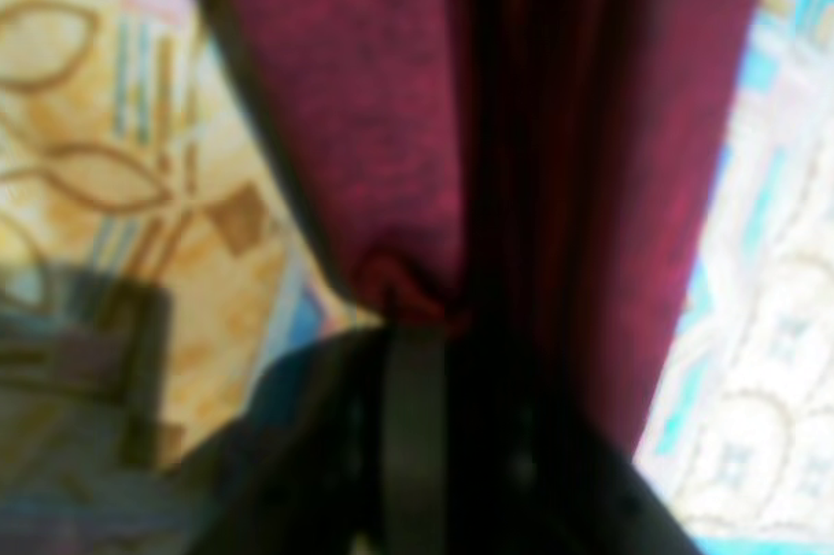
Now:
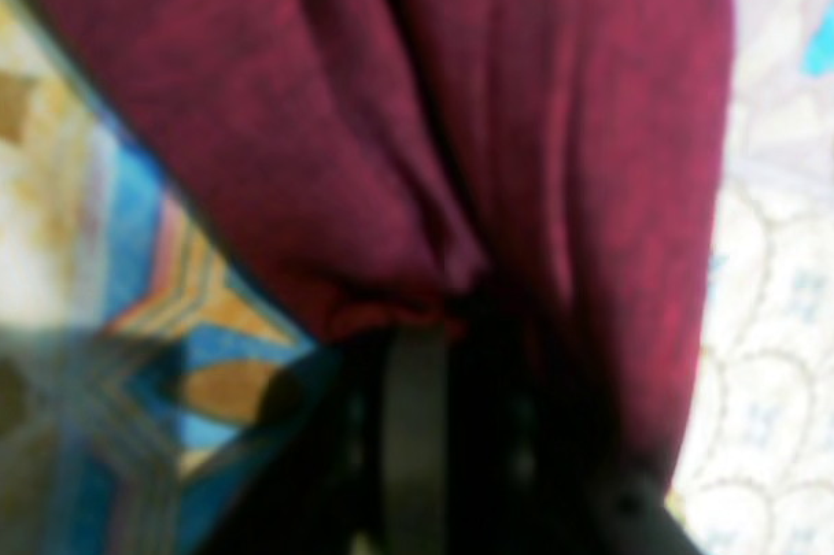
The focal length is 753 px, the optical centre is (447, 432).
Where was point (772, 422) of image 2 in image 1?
out of view
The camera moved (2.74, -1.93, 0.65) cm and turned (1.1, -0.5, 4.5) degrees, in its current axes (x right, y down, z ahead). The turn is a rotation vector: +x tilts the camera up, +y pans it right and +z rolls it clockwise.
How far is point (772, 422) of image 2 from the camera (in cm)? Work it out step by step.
Match in image 1: out of view, so can't triangulate
Depth by eye ≈ 16.2 cm
